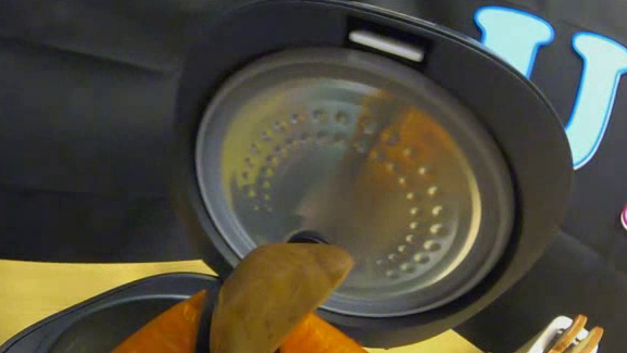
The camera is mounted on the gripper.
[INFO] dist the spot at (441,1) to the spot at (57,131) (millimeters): 1007
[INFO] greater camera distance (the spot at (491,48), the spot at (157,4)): spot at (157,4)
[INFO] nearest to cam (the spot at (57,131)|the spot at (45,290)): spot at (45,290)
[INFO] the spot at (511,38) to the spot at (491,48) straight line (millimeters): 54
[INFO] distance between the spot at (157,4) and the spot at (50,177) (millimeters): 614
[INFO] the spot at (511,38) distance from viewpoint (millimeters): 585
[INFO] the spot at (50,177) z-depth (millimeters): 751
